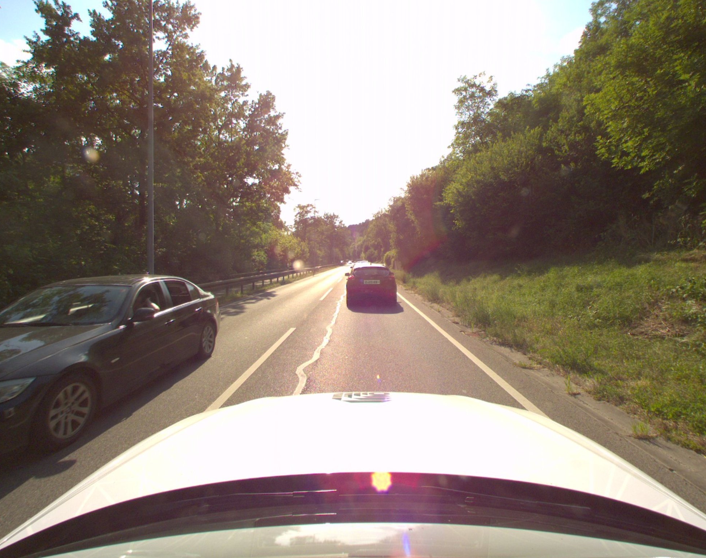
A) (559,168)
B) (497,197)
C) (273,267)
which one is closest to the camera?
(559,168)

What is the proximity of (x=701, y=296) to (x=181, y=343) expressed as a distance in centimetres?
812

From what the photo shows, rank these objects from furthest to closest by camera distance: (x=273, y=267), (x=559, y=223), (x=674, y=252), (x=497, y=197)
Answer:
1. (x=273, y=267)
2. (x=497, y=197)
3. (x=559, y=223)
4. (x=674, y=252)

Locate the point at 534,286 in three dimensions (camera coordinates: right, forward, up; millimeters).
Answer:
(5195, 10078, -211)

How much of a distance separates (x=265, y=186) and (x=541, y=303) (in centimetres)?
2169

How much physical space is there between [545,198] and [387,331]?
1014cm

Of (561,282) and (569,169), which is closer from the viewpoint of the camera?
(561,282)

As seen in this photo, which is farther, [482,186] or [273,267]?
[273,267]

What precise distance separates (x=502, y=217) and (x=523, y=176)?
1925mm

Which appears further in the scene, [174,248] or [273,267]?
[273,267]

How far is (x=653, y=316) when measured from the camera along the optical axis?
591 centimetres

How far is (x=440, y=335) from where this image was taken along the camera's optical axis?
7124mm

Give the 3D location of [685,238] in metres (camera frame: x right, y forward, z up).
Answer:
(7.79, 8.13, 0.95)

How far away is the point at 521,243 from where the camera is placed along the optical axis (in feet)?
54.3

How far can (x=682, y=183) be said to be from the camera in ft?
29.6

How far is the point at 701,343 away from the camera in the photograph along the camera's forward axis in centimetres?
473

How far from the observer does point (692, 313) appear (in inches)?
203

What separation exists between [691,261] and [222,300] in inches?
378

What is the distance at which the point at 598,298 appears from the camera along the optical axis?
6.96m

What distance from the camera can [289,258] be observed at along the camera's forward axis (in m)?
43.3

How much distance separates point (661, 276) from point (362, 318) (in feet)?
21.0

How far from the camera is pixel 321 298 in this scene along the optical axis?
14.9 metres

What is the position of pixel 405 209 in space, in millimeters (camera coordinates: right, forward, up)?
(5030, 33104, 6554)
